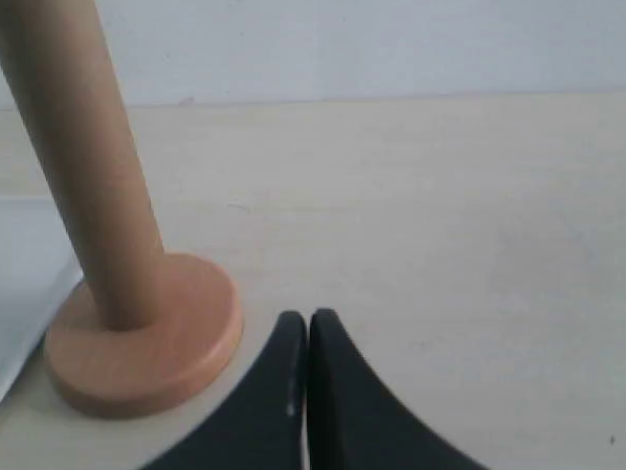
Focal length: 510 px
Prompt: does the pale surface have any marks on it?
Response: yes, there are a few faint small marks on it, including a thin darker one near the back.

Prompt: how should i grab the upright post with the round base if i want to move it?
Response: grip the post firmly and keep it upright

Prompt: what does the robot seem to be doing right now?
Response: it's hard to say, but the gripper is closed or nearly closed near a post on a round base, and it doesn't seem to be holding anything.

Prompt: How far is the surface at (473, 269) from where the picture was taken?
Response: 39.5 cm

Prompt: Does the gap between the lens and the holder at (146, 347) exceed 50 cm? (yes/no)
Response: no

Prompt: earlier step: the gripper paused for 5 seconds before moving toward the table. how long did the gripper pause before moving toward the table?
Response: 5 seconds

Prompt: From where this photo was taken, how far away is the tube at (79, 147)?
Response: 25.7 cm

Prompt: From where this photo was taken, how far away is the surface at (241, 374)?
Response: 33.0 cm

